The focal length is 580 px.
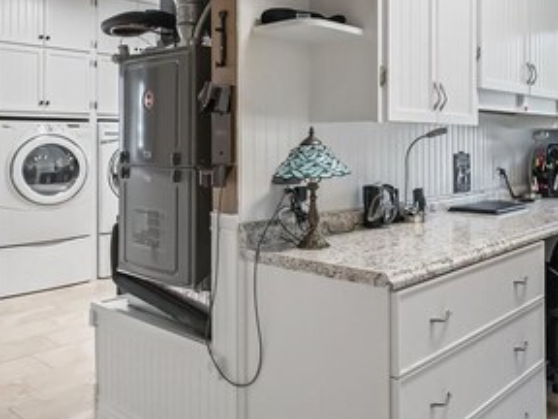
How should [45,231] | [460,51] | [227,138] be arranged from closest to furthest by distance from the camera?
[227,138] < [460,51] < [45,231]

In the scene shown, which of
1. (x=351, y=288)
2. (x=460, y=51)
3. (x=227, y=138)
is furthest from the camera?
(x=460, y=51)

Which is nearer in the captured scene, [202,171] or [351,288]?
[351,288]

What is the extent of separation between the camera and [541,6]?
2772 millimetres

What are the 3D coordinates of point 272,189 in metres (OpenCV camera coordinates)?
(-0.01, -0.08, 2.02)

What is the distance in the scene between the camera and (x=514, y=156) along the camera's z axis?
3360 millimetres

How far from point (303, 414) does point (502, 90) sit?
1664 millimetres

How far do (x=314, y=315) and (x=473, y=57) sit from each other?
133 cm

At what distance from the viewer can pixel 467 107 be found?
231 centimetres

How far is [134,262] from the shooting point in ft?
7.91

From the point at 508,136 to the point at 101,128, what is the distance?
352cm

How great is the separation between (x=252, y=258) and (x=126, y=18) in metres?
1.27

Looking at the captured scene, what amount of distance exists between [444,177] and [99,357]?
175 centimetres

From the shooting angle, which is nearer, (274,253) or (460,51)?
(274,253)

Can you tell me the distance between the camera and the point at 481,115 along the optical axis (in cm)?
294

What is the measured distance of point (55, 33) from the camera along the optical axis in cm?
495

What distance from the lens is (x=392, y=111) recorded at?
1962 mm

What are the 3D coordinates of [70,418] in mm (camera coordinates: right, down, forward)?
(-874, 886, 2864)

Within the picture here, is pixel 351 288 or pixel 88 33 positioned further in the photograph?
pixel 88 33

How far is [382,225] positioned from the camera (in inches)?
91.2

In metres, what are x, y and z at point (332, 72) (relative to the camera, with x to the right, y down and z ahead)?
(0.20, -0.50, 2.05)

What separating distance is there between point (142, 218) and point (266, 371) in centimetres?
80

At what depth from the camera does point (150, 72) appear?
221 cm
